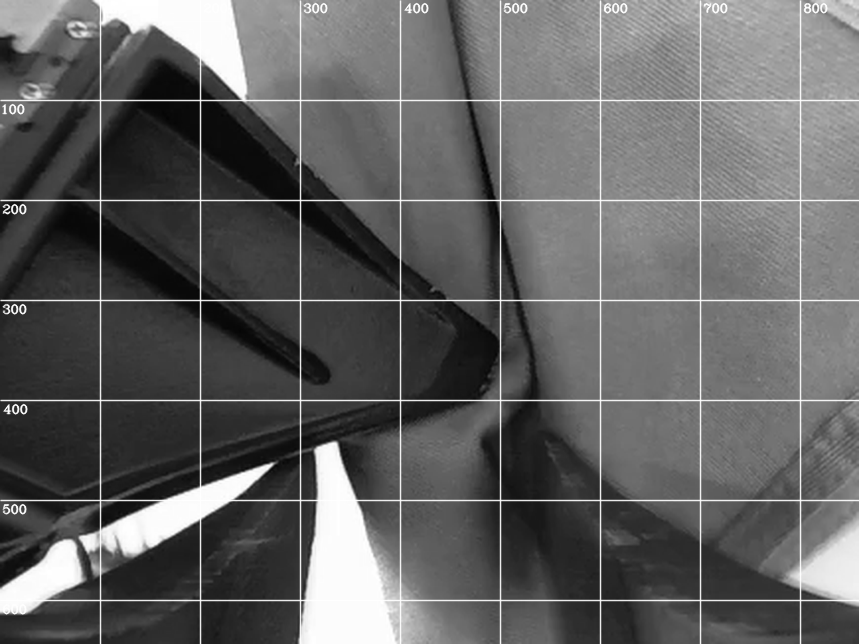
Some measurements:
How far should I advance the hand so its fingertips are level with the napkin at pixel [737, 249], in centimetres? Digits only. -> 0.6
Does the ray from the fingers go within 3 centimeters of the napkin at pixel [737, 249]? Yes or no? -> no
